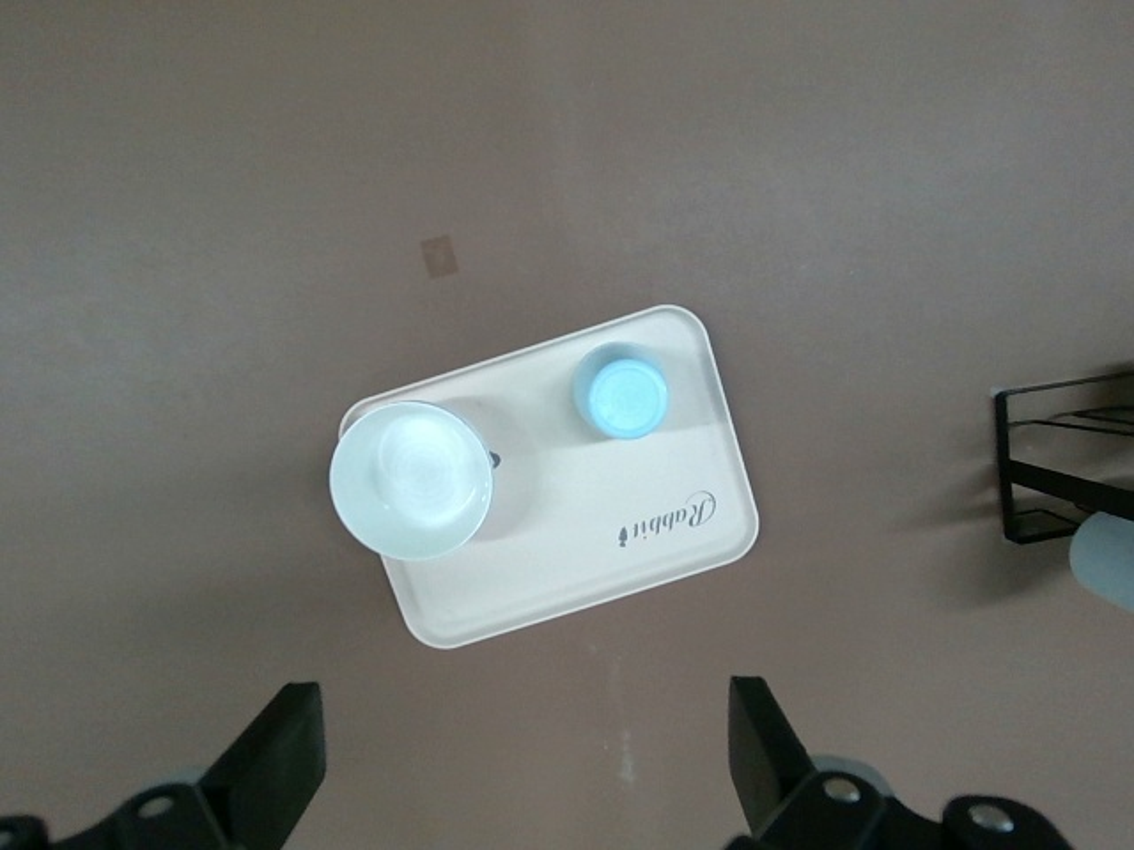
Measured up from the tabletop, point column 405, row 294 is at 0 mm.
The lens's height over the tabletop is 556 mm.
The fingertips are 402 mm off the tabletop.
